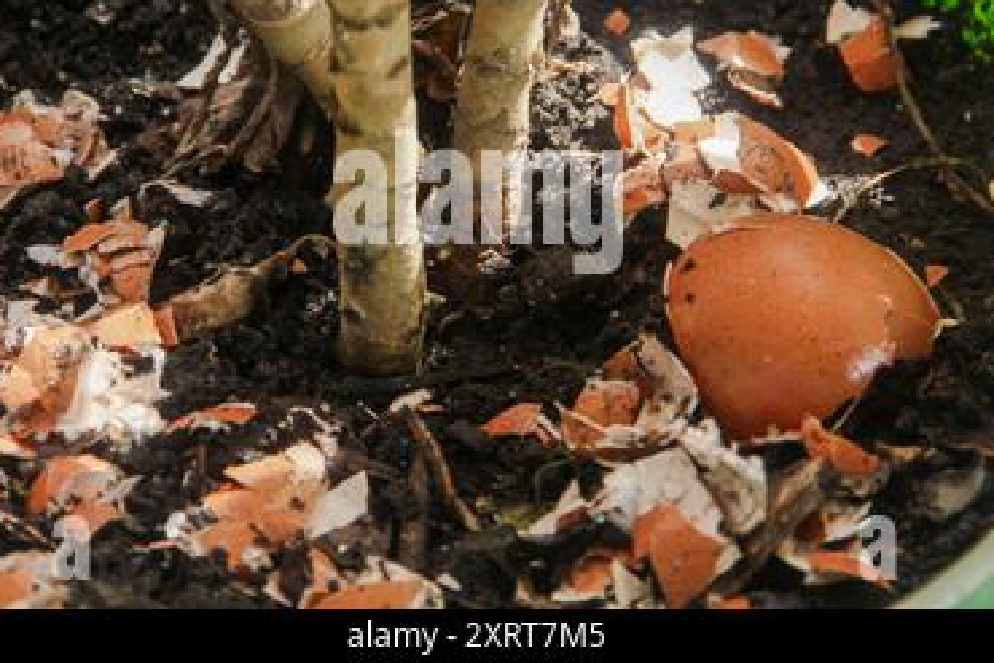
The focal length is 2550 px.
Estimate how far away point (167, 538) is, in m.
0.417
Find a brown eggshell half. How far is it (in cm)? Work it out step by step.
Pixel: (793, 318)
Edges: (672, 331), (933, 301)
Span in the image = √((933 − 672)² + (331 − 301)²) = 263 px
Real span ≈ 4.4 cm
Distance from the camera = focal length × real span ÷ span in the image = 2550 × 4.4 ÷ 263 = 42.7 cm
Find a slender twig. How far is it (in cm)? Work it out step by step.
Pixel: (439, 468)
Edges: (407, 409), (474, 530)
Span in the image = √((474 − 407)² + (530 − 409)²) = 138 px
Real span ≈ 2.3 cm
Distance from the camera = focal length × real span ÷ span in the image = 2550 × 2.3 ÷ 138 = 42.5 cm
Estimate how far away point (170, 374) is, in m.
0.443
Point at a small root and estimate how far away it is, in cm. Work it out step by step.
Pixel: (235, 291)
Edges: (175, 326), (326, 237)
Span in the image = √((326 − 175)² + (326 − 237)²) = 175 px
Real span ≈ 3.1 cm
Distance from the camera = focal length × real span ÷ span in the image = 2550 × 3.1 ÷ 175 = 45.2 cm
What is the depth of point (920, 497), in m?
0.418
